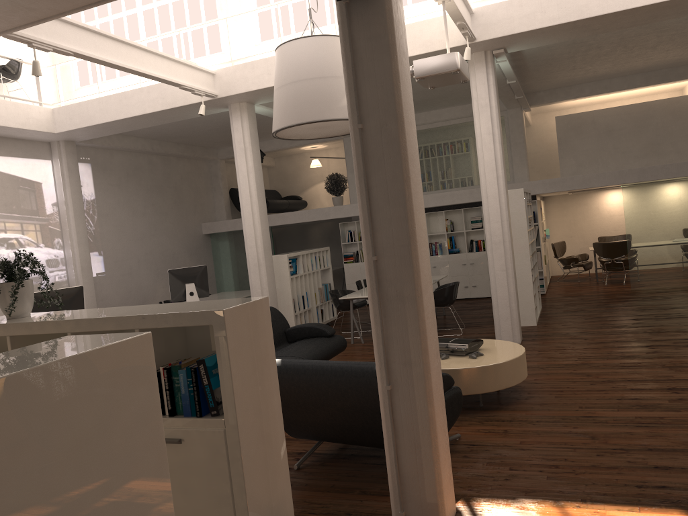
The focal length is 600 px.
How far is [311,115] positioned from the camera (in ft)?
24.1

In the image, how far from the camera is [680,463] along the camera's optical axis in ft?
16.6

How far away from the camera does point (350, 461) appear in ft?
19.4

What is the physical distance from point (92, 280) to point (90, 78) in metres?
4.62

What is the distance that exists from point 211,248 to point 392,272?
15593 mm

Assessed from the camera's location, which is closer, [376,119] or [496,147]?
[376,119]

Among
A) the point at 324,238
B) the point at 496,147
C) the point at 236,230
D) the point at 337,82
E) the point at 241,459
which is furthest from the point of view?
the point at 324,238

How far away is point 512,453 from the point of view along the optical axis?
18.6 ft

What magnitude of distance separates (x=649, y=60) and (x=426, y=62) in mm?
9040

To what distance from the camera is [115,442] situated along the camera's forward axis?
2562 mm

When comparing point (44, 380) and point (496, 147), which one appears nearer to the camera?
point (44, 380)

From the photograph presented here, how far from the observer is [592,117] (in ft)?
51.8

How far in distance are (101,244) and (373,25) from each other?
1233 cm

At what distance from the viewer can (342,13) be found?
4251mm

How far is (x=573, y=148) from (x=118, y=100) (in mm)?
11453

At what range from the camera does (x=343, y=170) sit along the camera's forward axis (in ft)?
72.3

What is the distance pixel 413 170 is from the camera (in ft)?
14.2

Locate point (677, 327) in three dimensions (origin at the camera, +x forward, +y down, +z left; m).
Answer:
(10.17, 1.19, -5.69)

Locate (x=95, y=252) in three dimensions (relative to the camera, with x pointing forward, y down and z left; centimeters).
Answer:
(1454, -12, 607)

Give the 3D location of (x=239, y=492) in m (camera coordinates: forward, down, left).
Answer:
(3.49, 1.37, 0.61)

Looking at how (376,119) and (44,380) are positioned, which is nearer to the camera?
(44,380)

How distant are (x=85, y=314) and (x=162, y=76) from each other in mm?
6551

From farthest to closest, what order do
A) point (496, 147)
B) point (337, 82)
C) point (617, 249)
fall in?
point (617, 249), point (496, 147), point (337, 82)
